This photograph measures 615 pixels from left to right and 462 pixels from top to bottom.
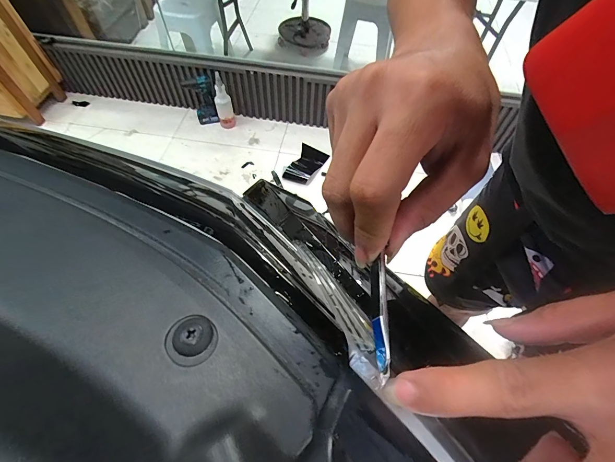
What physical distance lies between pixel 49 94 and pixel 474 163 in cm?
228.6

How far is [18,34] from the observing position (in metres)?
1.510

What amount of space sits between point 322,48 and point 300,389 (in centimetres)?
232.5

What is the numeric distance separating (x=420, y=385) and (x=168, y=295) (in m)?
0.123

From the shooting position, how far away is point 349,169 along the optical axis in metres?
0.142

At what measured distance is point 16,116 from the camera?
1621 mm

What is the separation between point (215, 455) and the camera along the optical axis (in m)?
0.104

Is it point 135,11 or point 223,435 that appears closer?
point 223,435

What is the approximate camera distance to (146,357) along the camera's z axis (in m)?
0.133

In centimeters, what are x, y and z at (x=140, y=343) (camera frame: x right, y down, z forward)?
(-7.4, 5.0, 13.7)

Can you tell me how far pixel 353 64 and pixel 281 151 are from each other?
841mm

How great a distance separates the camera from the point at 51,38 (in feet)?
4.973

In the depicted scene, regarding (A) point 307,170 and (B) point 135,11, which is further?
(B) point 135,11

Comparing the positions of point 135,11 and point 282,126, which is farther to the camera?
point 135,11

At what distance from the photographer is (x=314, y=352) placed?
141 millimetres

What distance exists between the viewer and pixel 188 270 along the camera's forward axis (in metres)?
0.163

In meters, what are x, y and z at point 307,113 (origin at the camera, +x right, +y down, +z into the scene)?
(0.001, -0.656, 1.720)

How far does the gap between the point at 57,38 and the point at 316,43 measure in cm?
145.8

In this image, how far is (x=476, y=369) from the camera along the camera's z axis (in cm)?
12.6

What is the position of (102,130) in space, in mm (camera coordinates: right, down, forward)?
(-1121, -547, 1688)

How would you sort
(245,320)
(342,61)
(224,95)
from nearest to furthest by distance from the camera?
(245,320) < (224,95) < (342,61)

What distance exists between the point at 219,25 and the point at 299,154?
838 mm

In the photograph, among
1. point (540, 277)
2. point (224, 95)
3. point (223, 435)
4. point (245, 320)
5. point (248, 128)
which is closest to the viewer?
point (223, 435)
